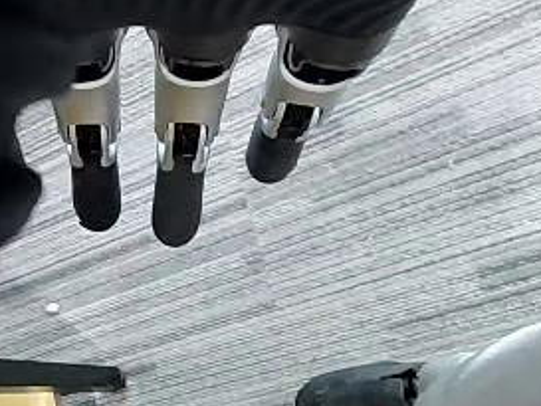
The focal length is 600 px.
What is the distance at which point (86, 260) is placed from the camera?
0.651 meters

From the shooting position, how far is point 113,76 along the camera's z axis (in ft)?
0.374

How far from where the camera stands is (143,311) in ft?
2.025

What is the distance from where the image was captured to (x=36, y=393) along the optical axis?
51.1 cm

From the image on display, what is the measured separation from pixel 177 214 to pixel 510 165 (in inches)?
18.02

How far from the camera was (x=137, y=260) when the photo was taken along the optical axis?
63.3 cm

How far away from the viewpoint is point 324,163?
1.998 feet

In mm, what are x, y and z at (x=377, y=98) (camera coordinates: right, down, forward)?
(96, -98, 613)

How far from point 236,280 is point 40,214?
0.866ft

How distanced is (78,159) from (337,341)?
45.9cm

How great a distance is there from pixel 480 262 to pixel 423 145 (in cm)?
11.6

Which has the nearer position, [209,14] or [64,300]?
[209,14]

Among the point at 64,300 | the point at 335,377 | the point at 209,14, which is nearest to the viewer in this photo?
the point at 209,14

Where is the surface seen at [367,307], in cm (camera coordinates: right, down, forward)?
(8.5, 9.6, 56.4)

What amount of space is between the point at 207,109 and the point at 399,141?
480 mm

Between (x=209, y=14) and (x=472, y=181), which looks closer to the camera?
(x=209, y=14)

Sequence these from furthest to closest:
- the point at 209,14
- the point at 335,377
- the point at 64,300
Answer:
1. the point at 64,300
2. the point at 335,377
3. the point at 209,14

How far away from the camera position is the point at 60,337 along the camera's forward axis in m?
0.637

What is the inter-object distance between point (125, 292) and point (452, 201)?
1.080ft

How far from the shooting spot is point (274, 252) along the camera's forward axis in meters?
0.598

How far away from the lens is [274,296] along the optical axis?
58.7 centimetres

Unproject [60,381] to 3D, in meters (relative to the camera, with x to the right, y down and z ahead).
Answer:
(-0.189, 0.163, 0.509)
